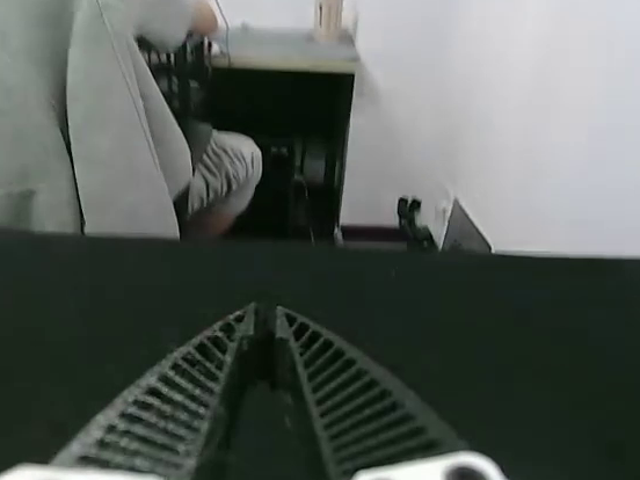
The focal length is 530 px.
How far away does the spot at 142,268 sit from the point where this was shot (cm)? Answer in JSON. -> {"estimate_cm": 40.7}
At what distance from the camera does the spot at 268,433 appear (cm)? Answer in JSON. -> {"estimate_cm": 29.4}
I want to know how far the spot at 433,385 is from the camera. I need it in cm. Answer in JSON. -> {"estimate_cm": 32.3}
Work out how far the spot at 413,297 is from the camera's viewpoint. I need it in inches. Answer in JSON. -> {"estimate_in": 15.3}
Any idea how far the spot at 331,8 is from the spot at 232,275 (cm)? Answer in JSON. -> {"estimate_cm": 97.5}
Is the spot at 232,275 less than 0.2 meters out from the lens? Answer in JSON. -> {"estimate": false}
